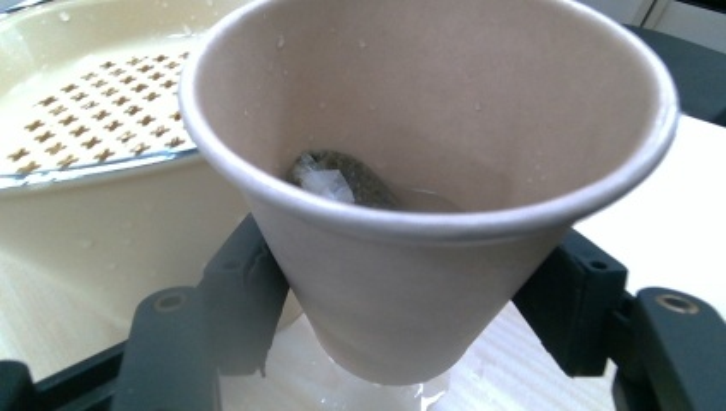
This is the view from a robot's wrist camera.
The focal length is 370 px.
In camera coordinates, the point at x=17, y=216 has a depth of 9.5 cm.
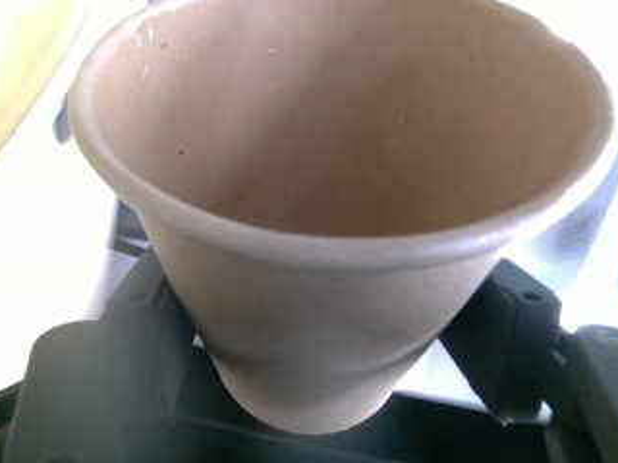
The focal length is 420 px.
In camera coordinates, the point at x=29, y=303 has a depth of 32.2 cm.
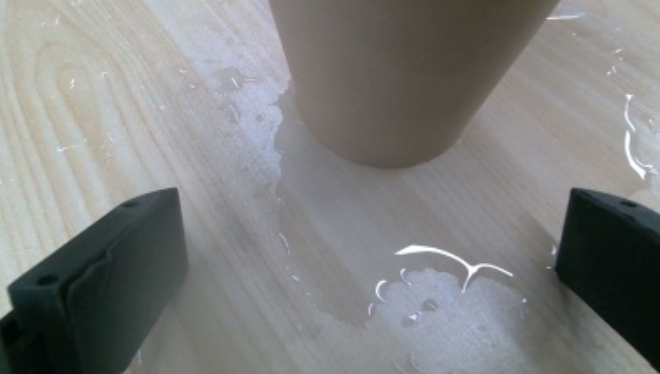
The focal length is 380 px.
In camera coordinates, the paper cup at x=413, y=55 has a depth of 6.4 cm.
